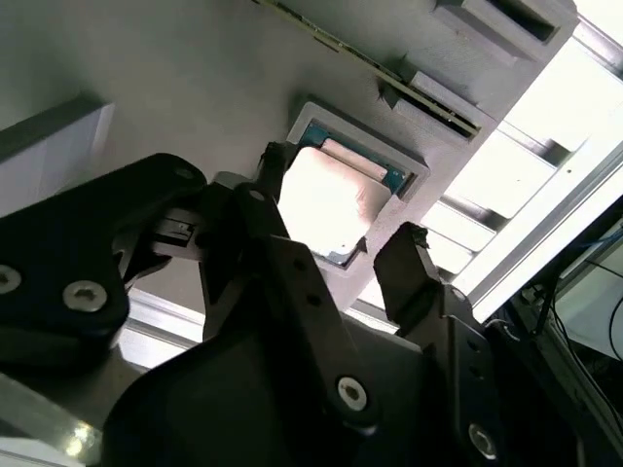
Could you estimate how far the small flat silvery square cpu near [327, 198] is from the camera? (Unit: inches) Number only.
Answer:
6
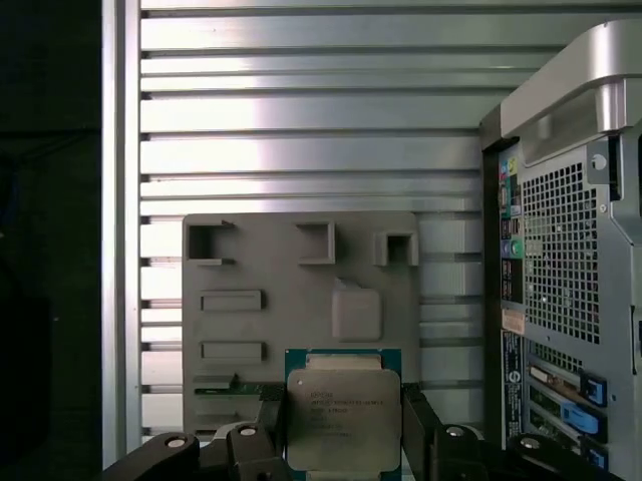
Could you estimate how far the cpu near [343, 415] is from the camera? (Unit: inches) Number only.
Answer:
6
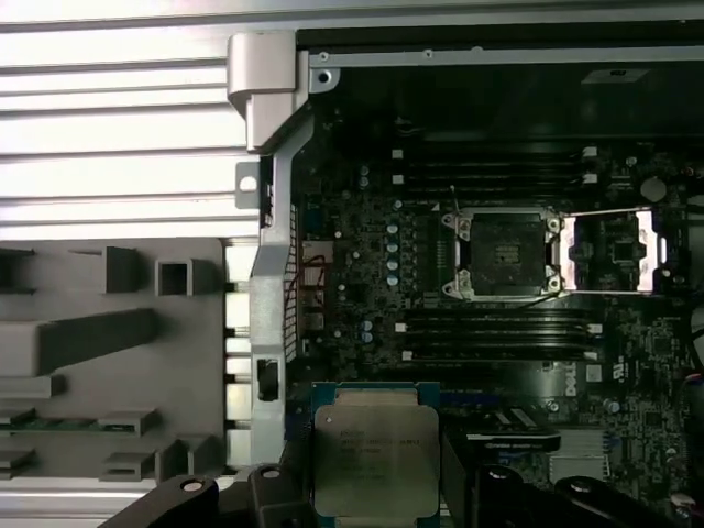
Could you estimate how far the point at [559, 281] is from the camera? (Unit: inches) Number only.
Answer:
13
